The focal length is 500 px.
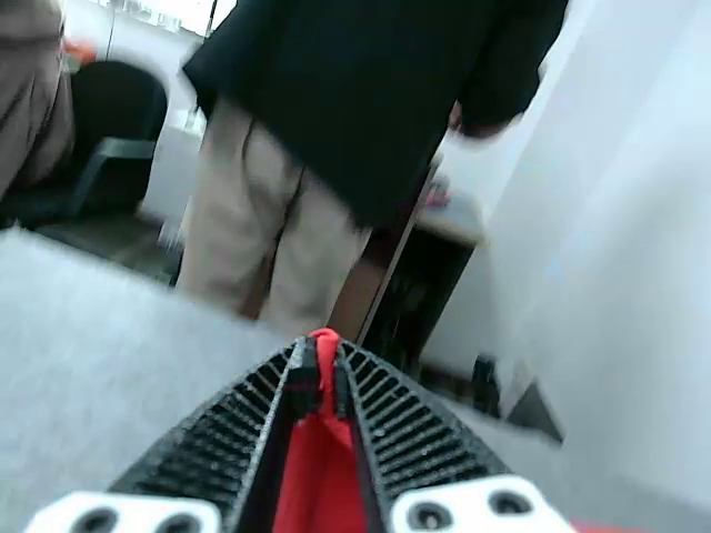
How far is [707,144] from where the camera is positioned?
0.942 meters

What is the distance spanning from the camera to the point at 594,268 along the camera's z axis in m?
1.162

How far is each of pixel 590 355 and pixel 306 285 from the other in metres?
0.643

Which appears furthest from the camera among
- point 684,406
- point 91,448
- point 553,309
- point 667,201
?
point 553,309

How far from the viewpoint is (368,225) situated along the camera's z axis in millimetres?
874

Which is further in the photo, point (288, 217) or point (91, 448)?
point (288, 217)

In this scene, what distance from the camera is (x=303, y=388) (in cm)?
11.7

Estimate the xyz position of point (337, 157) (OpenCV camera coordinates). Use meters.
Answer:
(-0.008, -0.163, 0.802)

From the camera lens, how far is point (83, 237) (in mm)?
1778

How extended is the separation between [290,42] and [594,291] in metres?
0.850

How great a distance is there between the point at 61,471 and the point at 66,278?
0.307 m

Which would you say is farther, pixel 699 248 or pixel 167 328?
pixel 699 248

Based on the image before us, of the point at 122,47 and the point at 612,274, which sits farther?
the point at 122,47

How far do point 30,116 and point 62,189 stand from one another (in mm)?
293

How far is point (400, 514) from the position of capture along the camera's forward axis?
71 mm

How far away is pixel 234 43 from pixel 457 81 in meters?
0.339

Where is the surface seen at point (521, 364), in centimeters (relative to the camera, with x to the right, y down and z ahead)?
(48.7, 28.6, 137.6)

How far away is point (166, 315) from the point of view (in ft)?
2.146

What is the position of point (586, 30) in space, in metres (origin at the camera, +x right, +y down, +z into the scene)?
(0.547, -0.514, 1.139)

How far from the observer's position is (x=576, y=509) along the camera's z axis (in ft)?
1.859

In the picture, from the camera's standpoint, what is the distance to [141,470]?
8.2cm

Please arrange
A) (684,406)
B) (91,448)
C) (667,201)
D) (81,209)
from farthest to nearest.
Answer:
1. (81,209)
2. (667,201)
3. (684,406)
4. (91,448)

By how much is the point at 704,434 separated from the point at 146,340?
2.754 feet
